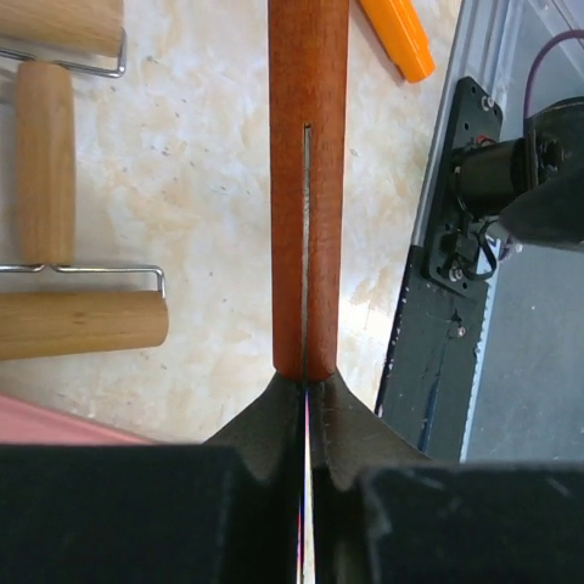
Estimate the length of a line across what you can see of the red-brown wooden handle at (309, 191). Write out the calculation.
True size ≈ 1.4 cm
Edge pixels: (271, 191), (342, 191)
Apparent size = 342 − 271 = 71 px
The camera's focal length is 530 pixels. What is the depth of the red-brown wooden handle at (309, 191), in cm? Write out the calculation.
Distance = focal length × true size ÷ apparent size = 530 × 1.4 ÷ 71 = 10.5 cm
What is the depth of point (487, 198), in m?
0.44
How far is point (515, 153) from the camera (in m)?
0.42
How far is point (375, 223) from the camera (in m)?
0.41
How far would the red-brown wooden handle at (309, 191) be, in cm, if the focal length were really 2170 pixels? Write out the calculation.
Distance = focal length × true size ÷ apparent size = 2170 × 1.4 ÷ 71 = 42.8 cm
